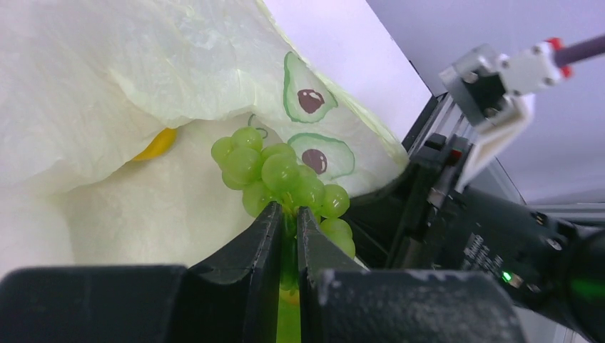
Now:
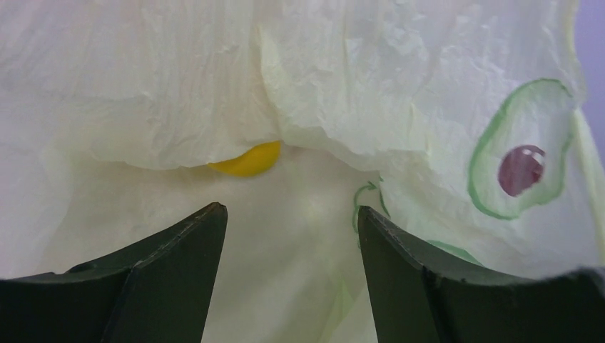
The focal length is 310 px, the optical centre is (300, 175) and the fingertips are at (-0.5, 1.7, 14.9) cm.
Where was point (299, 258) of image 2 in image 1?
[226, 193]
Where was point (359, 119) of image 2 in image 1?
[203, 100]
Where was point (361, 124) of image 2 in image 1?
[206, 103]
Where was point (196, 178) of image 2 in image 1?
[134, 169]
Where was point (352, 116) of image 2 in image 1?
[197, 100]
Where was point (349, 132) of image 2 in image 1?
[201, 111]
